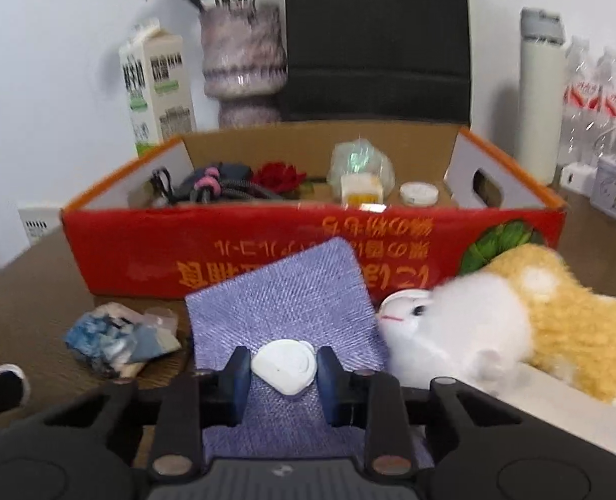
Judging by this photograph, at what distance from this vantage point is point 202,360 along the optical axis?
0.183 metres

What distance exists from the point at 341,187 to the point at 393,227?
114mm

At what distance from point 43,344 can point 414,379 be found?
23.1 centimetres

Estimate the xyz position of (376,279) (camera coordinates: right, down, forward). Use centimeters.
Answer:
(4.0, 1.7, 21.3)

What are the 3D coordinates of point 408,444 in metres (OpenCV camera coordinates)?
(0.020, 0.036, 0.062)

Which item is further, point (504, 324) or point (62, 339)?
point (62, 339)

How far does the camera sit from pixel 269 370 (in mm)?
159

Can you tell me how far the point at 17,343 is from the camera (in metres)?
0.201

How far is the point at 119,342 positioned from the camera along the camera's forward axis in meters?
0.182

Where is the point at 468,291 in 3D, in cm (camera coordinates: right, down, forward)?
(6.9, 1.7, 14.9)

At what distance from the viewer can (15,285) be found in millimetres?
268

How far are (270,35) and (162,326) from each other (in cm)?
45.2

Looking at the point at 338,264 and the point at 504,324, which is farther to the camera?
the point at 338,264

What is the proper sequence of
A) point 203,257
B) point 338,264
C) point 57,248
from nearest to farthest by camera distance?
1. point 338,264
2. point 203,257
3. point 57,248

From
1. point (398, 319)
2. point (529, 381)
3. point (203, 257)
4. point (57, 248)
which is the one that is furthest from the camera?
point (57, 248)

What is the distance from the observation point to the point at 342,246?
0.639 ft

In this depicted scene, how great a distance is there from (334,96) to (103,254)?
37.8cm

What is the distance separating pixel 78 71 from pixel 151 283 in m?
0.746

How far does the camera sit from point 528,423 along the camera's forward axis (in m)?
0.063

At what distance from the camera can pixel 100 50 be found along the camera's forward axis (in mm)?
631

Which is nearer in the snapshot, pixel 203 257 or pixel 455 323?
pixel 455 323

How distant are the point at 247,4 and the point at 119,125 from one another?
0.437 meters

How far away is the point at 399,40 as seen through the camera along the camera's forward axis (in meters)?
0.421
